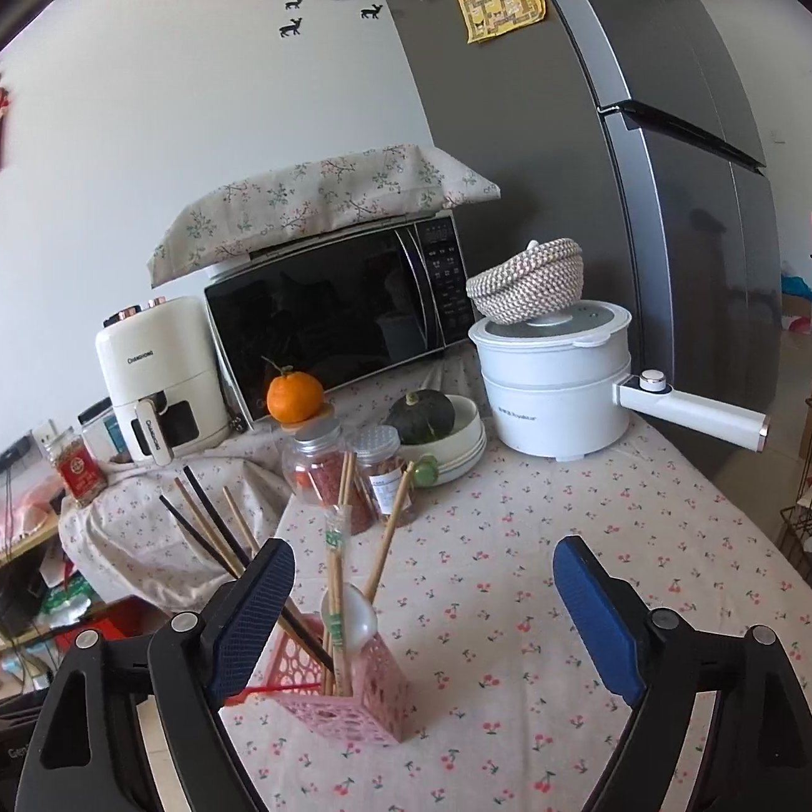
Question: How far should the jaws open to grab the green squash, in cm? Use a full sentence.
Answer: The real-world width of the green squash is close to 9.7 centimetres.

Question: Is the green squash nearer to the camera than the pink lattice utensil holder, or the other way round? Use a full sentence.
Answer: Comparing the pink lattice utensil holder and the green squash, the smaller distance from the camera belongs to the pink lattice utensil holder.

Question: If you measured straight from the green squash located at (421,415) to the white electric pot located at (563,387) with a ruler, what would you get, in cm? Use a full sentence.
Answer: Between the green squash located at (421,415) and the white electric pot located at (563,387), the distance is 19.1 centimetres.

